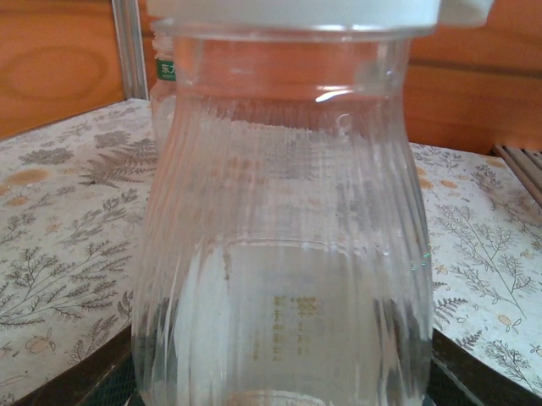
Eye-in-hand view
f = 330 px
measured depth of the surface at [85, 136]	49.3 centimetres.
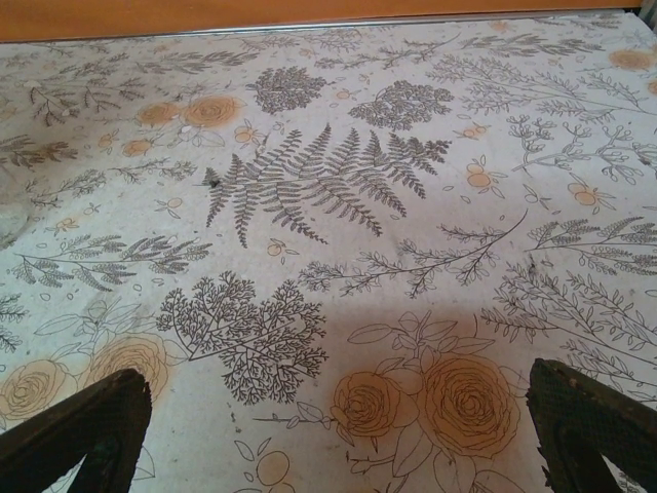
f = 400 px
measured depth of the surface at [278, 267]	20.4 centimetres.
